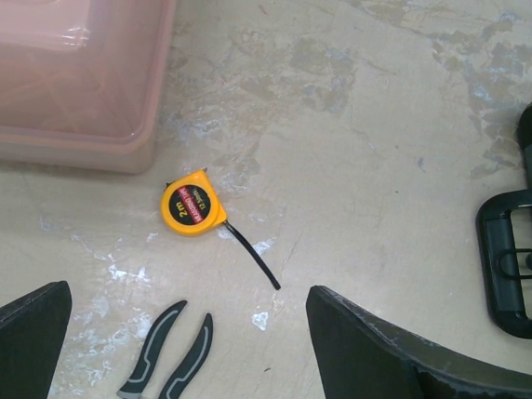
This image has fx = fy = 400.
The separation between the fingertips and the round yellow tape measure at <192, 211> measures 242 mm.
